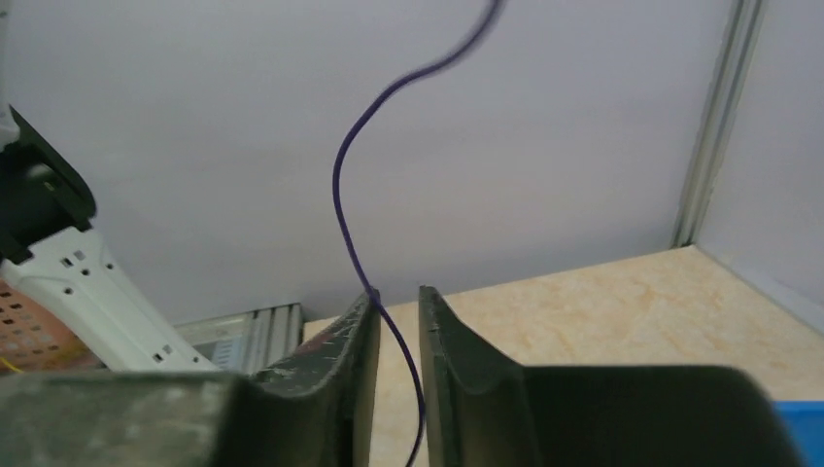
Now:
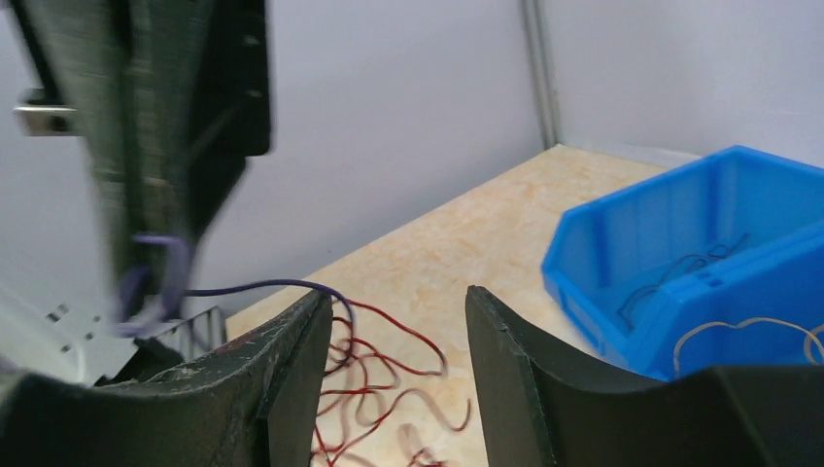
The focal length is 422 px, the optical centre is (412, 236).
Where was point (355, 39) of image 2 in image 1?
[519, 89]
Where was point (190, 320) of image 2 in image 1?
[273, 308]
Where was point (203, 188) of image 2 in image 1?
moved
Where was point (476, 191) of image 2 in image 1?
[586, 271]
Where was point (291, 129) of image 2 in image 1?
[422, 164]
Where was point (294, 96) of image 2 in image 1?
[438, 133]
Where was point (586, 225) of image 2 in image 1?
hidden
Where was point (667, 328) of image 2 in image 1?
out of view
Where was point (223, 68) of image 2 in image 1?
out of view
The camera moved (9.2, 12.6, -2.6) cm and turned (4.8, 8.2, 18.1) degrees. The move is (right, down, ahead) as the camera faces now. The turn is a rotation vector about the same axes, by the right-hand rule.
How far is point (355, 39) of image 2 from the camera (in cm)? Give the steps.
Match in image 1: (519, 89)
Lens distortion: small
Corrected for the turn = (519, 89) rotated by (-4.8, -8.2, -18.1) degrees = (413, 114)
Parallax in y = 114 - 39 = 75 px
Pixels from centre = 114 - 236 = -122 px
Depth = (focal length * move down - pixels from centre * move ahead) / parallax = (422 * 12.6 - (-122) * (-2.6)) / 75 = (5317.2 - 317.2) / 75 = 5000 / 75 = 66.7 cm
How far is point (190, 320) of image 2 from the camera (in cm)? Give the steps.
Match in image 1: (273, 308)
Lens distortion: small
Corrected for the turn = (273, 308) rotated by (-4.8, -8.2, -18.1) degrees = (237, 403)
Parallax in y = 403 - 320 = 83 px
Pixels from centre = 403 - 236 = 167 px
Depth = (focal length * move down - pixels from centre * move ahead) / parallax = (422 * 12.6 - 167 * (-2.6)) / 83 = (5317.2 - (-434.2)) / 83 = 5751.4 / 83 = 69.3 cm
